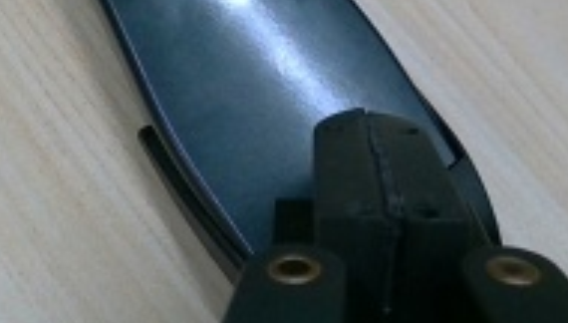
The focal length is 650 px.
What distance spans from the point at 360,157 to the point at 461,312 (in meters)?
0.03

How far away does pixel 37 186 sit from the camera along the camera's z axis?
0.399 feet

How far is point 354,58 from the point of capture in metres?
0.12

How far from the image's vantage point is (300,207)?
0.09 m

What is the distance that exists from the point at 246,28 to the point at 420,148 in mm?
47

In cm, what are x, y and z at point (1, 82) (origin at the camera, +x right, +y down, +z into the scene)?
(-5.5, -1.6, 12.8)

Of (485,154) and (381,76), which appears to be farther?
(485,154)

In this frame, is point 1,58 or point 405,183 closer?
point 405,183

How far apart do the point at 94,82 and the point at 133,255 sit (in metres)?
0.04

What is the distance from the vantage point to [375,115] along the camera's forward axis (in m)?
0.10

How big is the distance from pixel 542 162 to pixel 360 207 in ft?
0.25

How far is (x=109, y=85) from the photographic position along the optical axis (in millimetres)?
130

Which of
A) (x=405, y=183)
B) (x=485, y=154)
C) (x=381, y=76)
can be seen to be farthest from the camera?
(x=485, y=154)

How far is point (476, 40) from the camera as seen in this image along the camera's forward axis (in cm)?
14.6

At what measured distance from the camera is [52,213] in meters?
0.12

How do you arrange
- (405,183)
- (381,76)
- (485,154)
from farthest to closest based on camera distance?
(485,154)
(381,76)
(405,183)

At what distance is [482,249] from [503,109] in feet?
0.24

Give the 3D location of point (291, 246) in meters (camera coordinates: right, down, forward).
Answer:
(0.001, 0.010, 0.075)

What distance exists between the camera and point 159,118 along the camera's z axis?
4.51 inches

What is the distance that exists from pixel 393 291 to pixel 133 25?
0.07 m

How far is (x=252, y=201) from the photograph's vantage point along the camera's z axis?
9.9 centimetres

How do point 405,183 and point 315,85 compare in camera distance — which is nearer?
point 405,183

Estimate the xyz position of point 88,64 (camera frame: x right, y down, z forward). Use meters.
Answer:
(-0.039, -0.020, 0.131)
